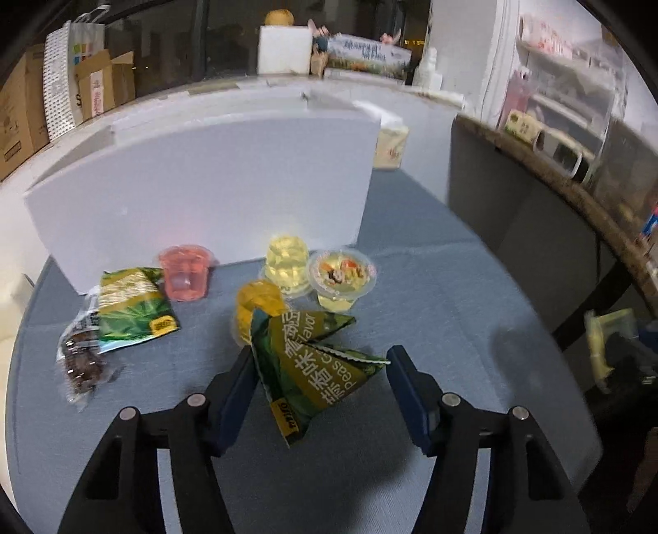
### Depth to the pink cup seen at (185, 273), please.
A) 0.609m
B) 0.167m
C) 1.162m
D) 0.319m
B

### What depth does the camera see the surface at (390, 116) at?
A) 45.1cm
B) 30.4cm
B

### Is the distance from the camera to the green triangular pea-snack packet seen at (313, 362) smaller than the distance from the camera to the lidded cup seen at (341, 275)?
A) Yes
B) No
A

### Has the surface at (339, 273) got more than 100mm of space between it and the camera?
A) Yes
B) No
A

